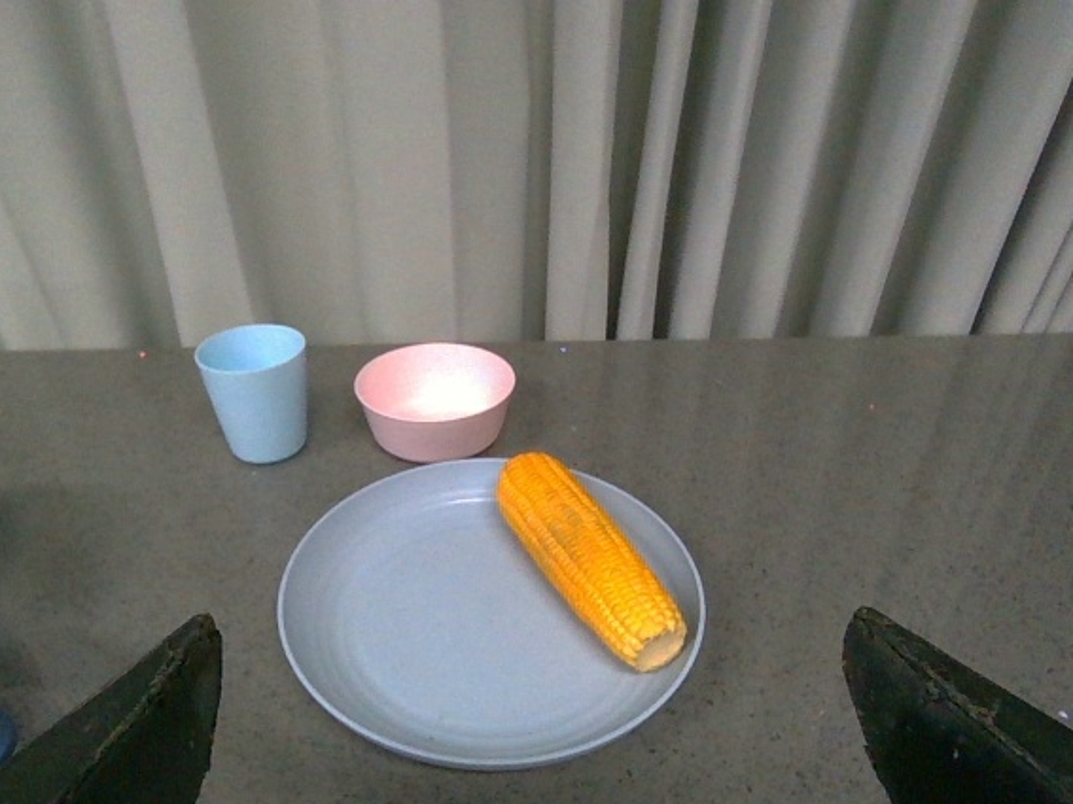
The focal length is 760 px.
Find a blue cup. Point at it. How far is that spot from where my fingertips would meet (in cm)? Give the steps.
Where the fingertips would meet: at (527, 632), depth ≈ 10.0 cm
Blue cup: at (254, 417), depth ≈ 52.8 cm
Ahead = object depth − fingertip depth = 52.8 − 10.0 = 42.8 cm
Right of the fingertips ≈ -15.7 cm
Down from the fingertips ≈ -5.5 cm
Distance = √(ahead² + right² + down²) = √(42.8² + (-15.7)² + (-5.5)²) = 45.9 cm
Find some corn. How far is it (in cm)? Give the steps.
Location: (574, 540)
Opposite edges: (554, 587), (623, 534)
Size in pixels = √((623 − 554)² + (587 − 534)²) = 87 px
True size ≈ 4.7 cm
Distance from the camera = focal length × true size / size in pixels = 760 × 4.7 / 87 = 41.1 cm
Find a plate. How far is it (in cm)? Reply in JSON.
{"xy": [422, 629], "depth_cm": 40.9}
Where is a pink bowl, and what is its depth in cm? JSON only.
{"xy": [436, 398], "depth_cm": 61.2}
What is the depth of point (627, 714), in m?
0.349
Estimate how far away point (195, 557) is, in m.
0.471
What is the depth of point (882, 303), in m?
0.730
